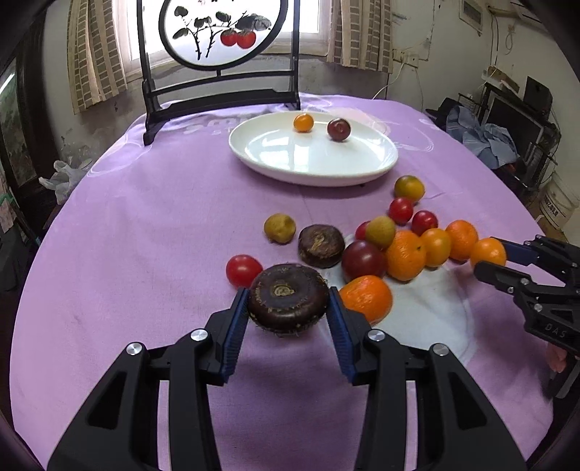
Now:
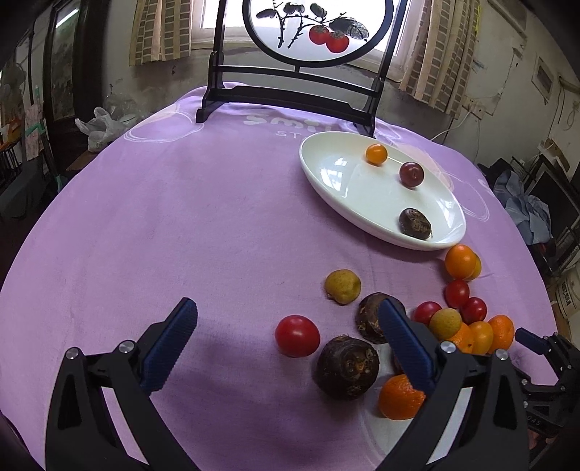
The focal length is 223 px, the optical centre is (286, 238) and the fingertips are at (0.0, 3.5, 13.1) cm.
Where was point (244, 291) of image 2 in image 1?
[201, 253]
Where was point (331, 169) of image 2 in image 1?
[261, 146]
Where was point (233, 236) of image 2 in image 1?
[188, 216]
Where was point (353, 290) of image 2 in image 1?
[287, 227]
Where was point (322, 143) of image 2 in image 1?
[250, 128]
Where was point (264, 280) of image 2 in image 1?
[216, 241]
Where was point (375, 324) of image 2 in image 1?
[311, 248]
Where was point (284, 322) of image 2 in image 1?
[230, 263]
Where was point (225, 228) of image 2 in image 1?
[180, 213]
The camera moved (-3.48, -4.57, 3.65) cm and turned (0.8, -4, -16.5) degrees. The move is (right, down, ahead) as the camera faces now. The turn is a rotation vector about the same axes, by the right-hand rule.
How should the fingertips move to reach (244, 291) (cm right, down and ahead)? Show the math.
Same point in image 1: (201, 253)
Lens distortion: small
Corrected for the turn = (201, 253) rotated by (-0.8, 4, 16.5) degrees = (217, 234)
Shift in y = 234 - 291 = -57 px
Pixels from centre = 234 - 238 = -4 px
Depth = (focal length × move down - pixels from centre × move ahead) / shift = (223 × (-4.57) - (-4) × 3.65) / (-57) = (-1019.11 - (-14.6)) / (-57) = -1004.51 / (-57) = 17.6 cm
Right of the camera = (x - centre x) × depth / focal length = (244 - 286) × 17.6 / 223 = -3.3 cm
Down from the camera = (y - centre y) × depth / focal length = (291 - 238) × 17.6 / 223 = 4.2 cm
Offset = (right, down, depth) - fingertips = (-3.3, 4.2, 17.6) - (0.0, 3.5, 13.1) = (-3.3, 0.7, 4.5) cm
Between the fingers? no
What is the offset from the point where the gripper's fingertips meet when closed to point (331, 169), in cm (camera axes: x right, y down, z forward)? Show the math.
Same point in image 1: (261, 146)
Lens distortion: too large to triangulate
Depth ≈ 29.7 cm
Right of the camera ≈ 6.2 cm
Down from the camera ≈ -9.6 cm
Offset = (right, down, depth) - fingertips = (6.2, -9.6, 29.7) - (0.0, 3.5, 13.1) = (6.2, -13.1, 16.6) cm
Between the fingers? no
